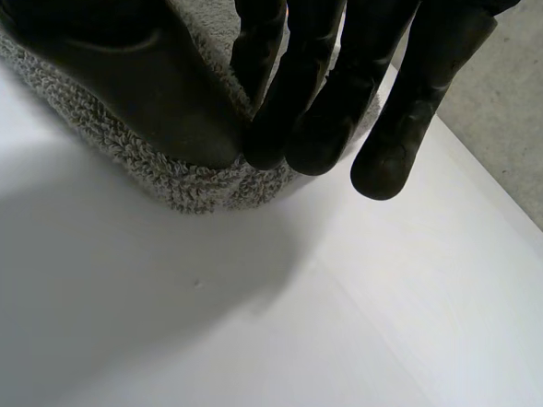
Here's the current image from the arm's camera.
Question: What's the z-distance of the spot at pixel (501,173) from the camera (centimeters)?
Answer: 60.4 centimeters

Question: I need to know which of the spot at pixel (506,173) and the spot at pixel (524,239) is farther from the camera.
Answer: the spot at pixel (506,173)

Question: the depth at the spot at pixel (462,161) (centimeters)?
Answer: 53.1 centimeters

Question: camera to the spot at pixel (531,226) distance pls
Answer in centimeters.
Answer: 56.1 centimeters

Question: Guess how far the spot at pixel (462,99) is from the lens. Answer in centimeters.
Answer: 60.3 centimeters

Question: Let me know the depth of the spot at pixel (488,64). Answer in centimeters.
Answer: 57.1 centimeters

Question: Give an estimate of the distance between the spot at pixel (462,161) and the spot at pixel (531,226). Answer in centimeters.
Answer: 15.8 centimeters

